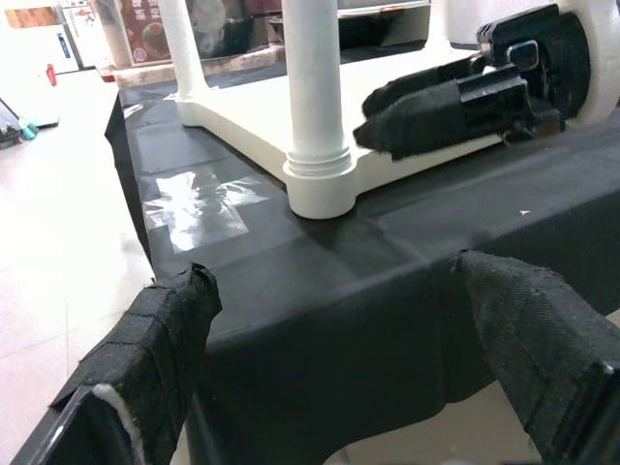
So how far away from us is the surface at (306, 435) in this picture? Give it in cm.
about 20.4cm

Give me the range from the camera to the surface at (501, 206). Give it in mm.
about 267mm

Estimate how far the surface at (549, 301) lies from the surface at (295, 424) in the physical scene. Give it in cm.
about 16.3cm

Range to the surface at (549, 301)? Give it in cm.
about 7.1cm

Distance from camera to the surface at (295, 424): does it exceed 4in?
yes

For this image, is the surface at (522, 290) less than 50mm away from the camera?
no

